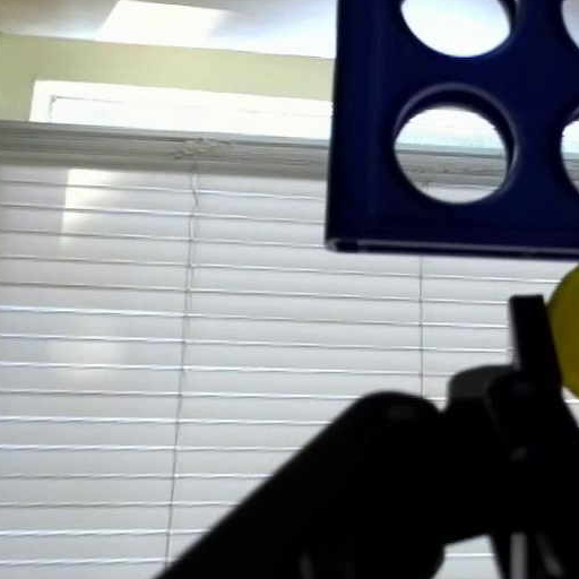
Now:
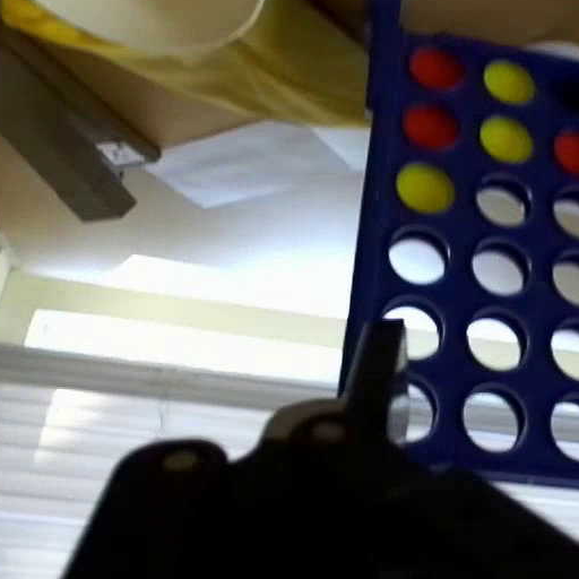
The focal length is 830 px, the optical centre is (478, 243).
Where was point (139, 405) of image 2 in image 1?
[166, 181]
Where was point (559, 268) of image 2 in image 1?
out of view
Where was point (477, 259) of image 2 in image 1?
out of view
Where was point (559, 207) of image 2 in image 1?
out of view
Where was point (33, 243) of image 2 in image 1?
out of view
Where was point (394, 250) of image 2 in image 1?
out of view
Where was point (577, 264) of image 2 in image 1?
out of view
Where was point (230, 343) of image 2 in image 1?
[261, 105]
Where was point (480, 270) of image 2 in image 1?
out of view
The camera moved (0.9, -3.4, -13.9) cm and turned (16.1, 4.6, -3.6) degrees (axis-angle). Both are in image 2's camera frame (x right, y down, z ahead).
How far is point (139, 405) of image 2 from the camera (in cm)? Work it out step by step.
Match in image 1: (166, 181)
Lens distortion: small
Without the rotation = (166, 181) rotated by (-16.1, -4.6, 3.6) degrees = (79, 396)
Shift in x = 79 - 139 = -60 px
Pixels from centre = 79 - 478 = -399 px
Depth = (focal length × move right - pixels from centre × move ahead) / shift = (830 × 0.9 - (-399) × (-13.9)) / (-60) = (747 - 5546.1) / (-60) = -4799.1 / (-60) = 80.0 cm
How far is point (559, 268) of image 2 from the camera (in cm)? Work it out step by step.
Match in image 1: out of view, so can't triangulate
Depth by eye ≈ 35.6 cm
